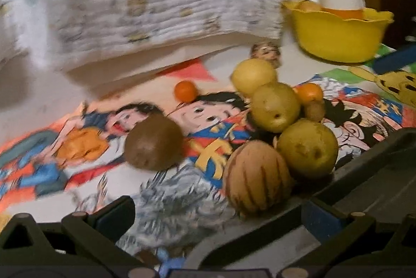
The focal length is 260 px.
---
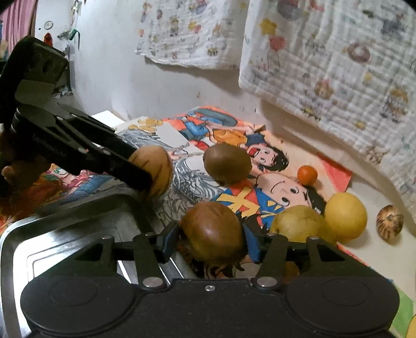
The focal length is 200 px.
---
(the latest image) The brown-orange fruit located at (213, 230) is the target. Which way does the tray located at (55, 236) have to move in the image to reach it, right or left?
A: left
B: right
B: right
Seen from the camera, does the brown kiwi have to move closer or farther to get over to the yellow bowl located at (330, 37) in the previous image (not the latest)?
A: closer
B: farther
B: farther
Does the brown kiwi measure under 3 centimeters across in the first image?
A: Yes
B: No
B: No
